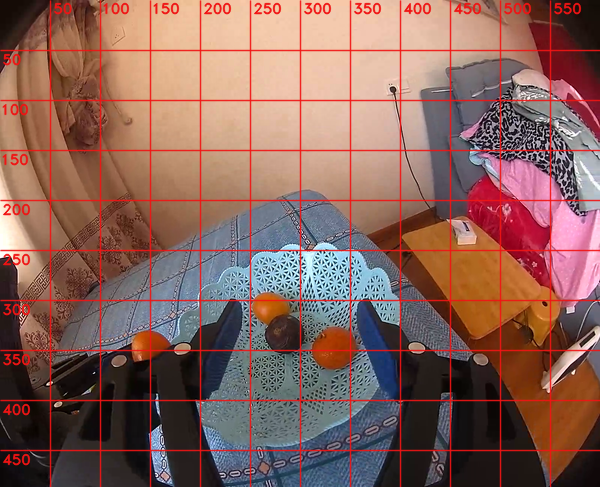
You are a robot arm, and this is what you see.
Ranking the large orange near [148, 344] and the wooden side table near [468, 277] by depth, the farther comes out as the wooden side table.
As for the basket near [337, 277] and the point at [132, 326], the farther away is the point at [132, 326].
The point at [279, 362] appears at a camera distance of 8.1 inches.
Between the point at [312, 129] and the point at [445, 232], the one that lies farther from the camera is the point at [312, 129].
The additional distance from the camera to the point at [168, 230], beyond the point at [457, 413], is 42.6 inches.
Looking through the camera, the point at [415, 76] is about 36.5 inches away.
